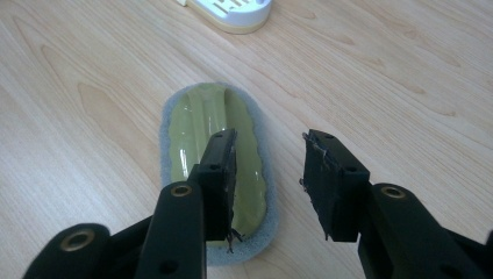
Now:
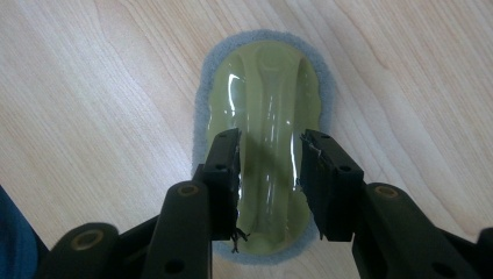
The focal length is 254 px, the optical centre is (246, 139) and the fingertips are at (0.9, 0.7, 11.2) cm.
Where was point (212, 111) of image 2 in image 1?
[171, 139]
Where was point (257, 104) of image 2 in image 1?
[200, 124]
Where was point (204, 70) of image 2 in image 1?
[163, 114]
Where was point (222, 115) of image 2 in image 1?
[179, 138]
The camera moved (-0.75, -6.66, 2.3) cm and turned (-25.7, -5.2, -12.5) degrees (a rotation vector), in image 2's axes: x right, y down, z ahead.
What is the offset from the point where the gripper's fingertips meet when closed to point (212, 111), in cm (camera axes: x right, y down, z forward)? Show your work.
Same point in image 1: (171, 139)
Lens distortion: small
Corrected for the turn = (171, 139) rotated by (25.7, 5.2, 12.5) degrees = (203, 3)
Shift in y = 3 - 111 = -108 px
Pixels from centre = 3 - 139 = -136 px
Depth = (focal length * move down - pixels from centre * move ahead) / shift = (254 * (-6.66) - (-136) * 2.3) / (-108) = (-1691.64 - (-312.8)) / (-108) = -1378.84 / (-108) = 12.8 cm
Right of the camera = (x - centre x) * depth / focal length = (212 - 246) * 12.8 / 254 = -1.7 cm
Down from the camera = (y - centre y) * depth / focal length = (111 - 139) * 12.8 / 254 = -1.4 cm
Offset = (right, down, depth) - fingertips = (-1.7, -1.4, 12.8) - (0.9, 0.7, 11.2) = (-2.6, -2.1, 1.6) cm
Between the fingers? no
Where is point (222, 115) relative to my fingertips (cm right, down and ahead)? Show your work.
Same point in image 1: (179, 138)
Lens distortion: small
Corrected for the turn = (179, 138) rotated by (25.7, 5.2, 12.5) degrees = (212, 3)
Shift in y = 3 - 115 = -112 px
Pixels from centre = 3 - 139 = -136 px
Depth = (focal length * move down - pixels from centre * move ahead) / shift = (254 * (-6.66) - (-136) * 2.3) / (-112) = (-1691.64 - (-312.8)) / (-112) = -1378.84 / (-112) = 12.3 cm
Right of the camera = (x - centre x) * depth / focal length = (222 - 246) * 12.3 / 254 = -1.2 cm
Down from the camera = (y - centre y) * depth / focal length = (115 - 139) * 12.3 / 254 = -1.2 cm
Offset = (right, down, depth) - fingertips = (-1.2, -1.2, 12.3) - (0.9, 0.7, 11.2) = (-2.1, -1.9, 1.1) cm
Between the fingers? no
